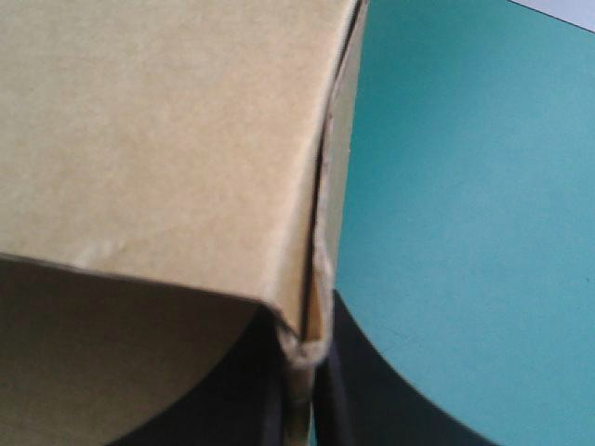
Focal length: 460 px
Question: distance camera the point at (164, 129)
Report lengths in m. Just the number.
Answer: 0.100

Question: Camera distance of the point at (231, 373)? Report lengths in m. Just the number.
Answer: 0.079

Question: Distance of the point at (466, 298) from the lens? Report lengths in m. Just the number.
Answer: 0.264

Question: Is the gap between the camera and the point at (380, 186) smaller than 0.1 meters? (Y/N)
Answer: N.

